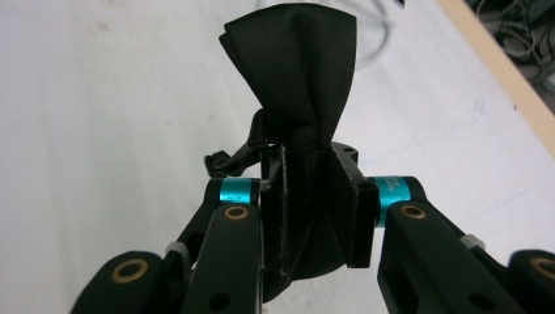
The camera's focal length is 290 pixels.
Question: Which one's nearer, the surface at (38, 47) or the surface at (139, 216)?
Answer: the surface at (139, 216)

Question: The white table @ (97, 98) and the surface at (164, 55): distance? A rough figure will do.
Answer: about 6 centimetres

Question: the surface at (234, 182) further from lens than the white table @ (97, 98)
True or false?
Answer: false

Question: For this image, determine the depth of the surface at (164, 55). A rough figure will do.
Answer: about 24 centimetres

